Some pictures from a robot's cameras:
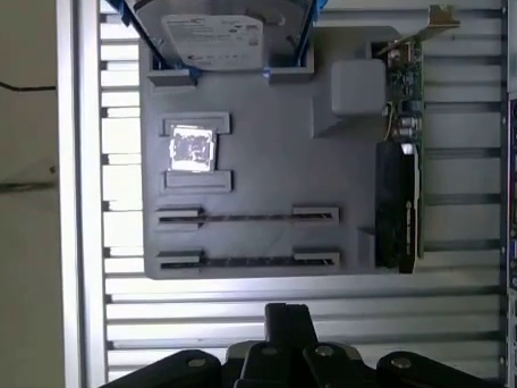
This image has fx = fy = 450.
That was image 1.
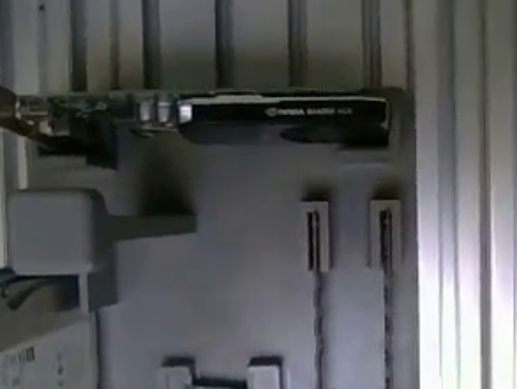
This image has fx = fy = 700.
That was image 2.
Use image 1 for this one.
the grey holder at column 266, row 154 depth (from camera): 0.369m
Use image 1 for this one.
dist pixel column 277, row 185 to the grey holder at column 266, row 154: 0.027m
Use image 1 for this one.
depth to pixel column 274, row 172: 0.370m
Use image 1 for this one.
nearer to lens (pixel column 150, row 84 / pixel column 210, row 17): Pixel column 210, row 17
